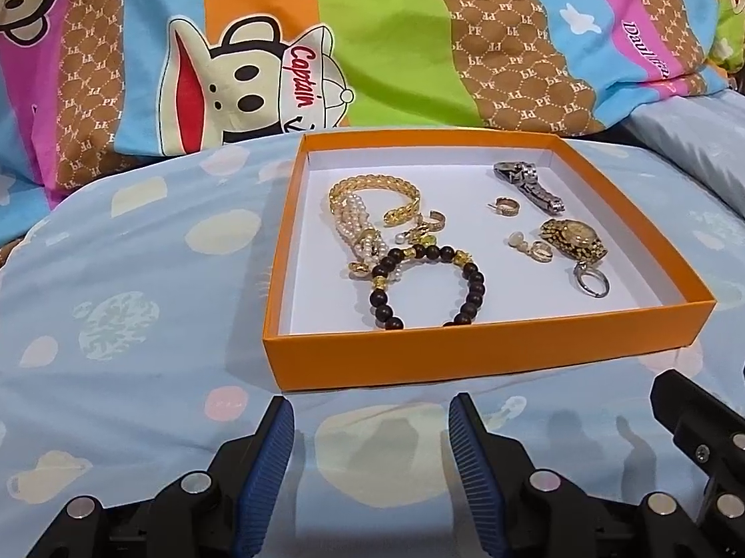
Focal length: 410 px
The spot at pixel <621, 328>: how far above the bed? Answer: Its height is 2.3 centimeters.
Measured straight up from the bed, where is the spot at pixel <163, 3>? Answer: It's 15.4 centimeters up.
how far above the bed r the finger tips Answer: The tips are 2.2 centimeters up.
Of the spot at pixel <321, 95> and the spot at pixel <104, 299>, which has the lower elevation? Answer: The spot at pixel <104, 299> is lower.
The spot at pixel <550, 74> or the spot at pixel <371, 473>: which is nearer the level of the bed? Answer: The spot at pixel <371, 473> is lower.
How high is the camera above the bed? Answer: The camera is at 13.8 centimeters.
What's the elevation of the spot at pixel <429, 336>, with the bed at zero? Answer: It's 2.9 centimeters up.
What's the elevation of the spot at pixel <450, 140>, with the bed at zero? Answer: Its height is 1.8 centimeters.
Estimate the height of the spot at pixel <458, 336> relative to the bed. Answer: It's 2.8 centimeters up.
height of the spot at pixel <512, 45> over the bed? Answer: It's 7.3 centimeters up.
